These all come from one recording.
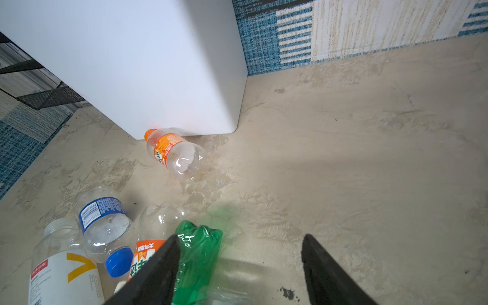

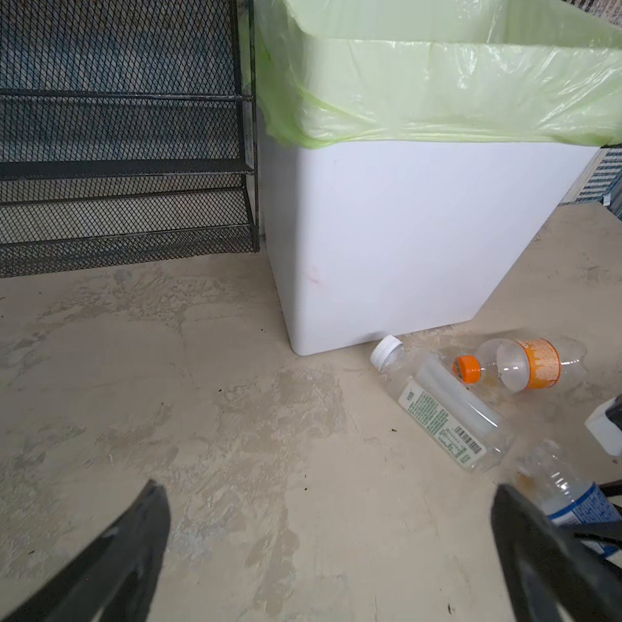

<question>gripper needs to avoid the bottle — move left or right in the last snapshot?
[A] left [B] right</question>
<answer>A</answer>
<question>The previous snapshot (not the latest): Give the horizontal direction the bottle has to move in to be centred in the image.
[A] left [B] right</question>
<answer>B</answer>
